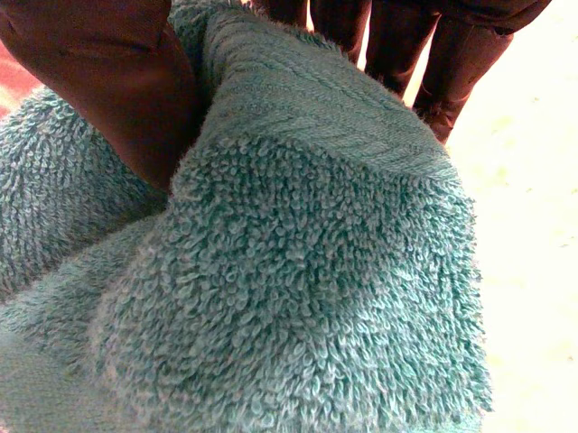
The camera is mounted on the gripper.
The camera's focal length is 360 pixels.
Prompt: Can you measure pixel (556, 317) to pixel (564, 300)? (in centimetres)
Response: ~2.7 centimetres

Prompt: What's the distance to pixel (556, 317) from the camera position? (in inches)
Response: Pixel (556, 317) sits about 21.0 inches away.

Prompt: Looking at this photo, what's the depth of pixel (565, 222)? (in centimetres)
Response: 53.2 centimetres or so.

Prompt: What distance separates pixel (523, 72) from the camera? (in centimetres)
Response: It's roughly 56.0 centimetres from the lens.

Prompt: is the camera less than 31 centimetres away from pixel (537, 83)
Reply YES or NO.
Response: NO

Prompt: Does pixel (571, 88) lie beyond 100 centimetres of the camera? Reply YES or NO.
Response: NO

